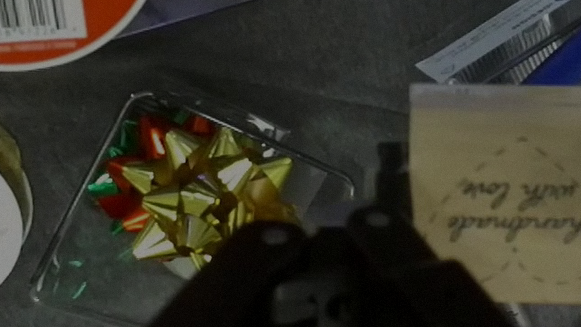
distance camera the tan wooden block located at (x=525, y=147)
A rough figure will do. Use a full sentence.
The tan wooden block located at (x=525, y=147) sits 15 centimetres from the camera.
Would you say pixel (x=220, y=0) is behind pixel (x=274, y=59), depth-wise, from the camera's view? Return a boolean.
False
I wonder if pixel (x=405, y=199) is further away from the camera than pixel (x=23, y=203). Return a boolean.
False
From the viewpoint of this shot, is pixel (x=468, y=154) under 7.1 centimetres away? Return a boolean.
False
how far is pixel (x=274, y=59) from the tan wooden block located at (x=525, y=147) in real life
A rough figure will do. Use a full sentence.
The distance separating the tan wooden block located at (x=525, y=147) and pixel (x=274, y=59) is roughly 21 centimetres.
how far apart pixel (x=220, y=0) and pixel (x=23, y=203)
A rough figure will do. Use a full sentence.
A string stretched from pixel (x=220, y=0) to pixel (x=23, y=203) would measure 14 centimetres.
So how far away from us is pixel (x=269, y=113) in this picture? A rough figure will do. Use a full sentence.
The depth at pixel (x=269, y=113) is 35 centimetres.
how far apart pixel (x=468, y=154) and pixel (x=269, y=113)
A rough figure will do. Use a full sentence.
The estimated distance from pixel (x=269, y=113) to pixel (x=468, y=154) is 21 centimetres.
